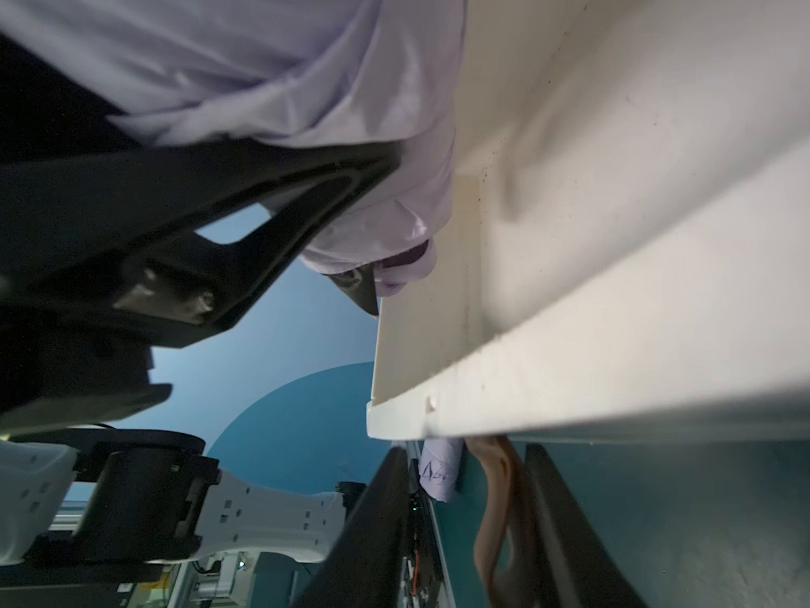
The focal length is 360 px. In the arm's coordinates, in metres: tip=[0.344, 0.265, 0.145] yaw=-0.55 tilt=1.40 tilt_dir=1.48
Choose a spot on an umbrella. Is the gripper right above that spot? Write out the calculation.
Umbrella: pixel (275, 48)
Going straight down, the gripper lands at: (792, 502)
Gap right in the picture ≈ 0.061 m (as if seen from straight overhead; perspective puts the point's pixel left of the landing spot)
Gap up in the picture ≈ 0.049 m
Picture right, in the arm's axes = (cos(yaw), sin(yaw)) = (cos(-0.55), sin(-0.55)) = (0.853, -0.523)
Picture up, in the arm's axes = (-sin(yaw), cos(yaw)) = (0.523, 0.853)
Move = gap right × picture right + gap up × picture up = 0.061 × (0.853, -0.523) + 0.049 × (0.523, 0.853) = (0.078, 0.010) m
New position = tip + move = (0.344, 0.265) + (0.078, 0.010) = (0.422, 0.275) m
Distance to move = √(0.078² + 0.010²) = 0.079 m
Lined up (within 0.02 m)? 0.079 ≥ 0.02, so no
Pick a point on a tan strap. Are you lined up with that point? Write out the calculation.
Tan strap: pixel (498, 498)
Going straight down, the gripper lands at: (792, 502)
Gap right in the picture ≈ 0.014 m (as if seen from straight overhead; perspective puts the point's pixel left of the landing spot)
Gap up in the picture ≈ -0.006 m
Picture right, in the arm's axes = (cos(yaw), sin(yaw)) = (cos(-0.55), sin(-0.55)) = (0.853, -0.523)
Picture up, in the arm's axes = (-sin(yaw), cos(yaw)) = (0.523, 0.853)
Move = gap right × picture right + gap up × picture up = 0.014 × (0.853, -0.523) + (-0.006) × (0.523, 0.853) = (0.009, -0.012) m
New position = tip + move = (0.344, 0.265) + (0.009, -0.012) = (0.353, 0.253) m
Distance to move = √(0.009² + (-0.012)²) = 0.015 m
Lined up (within 0.02 m)? 0.015 < 0.02, so yes
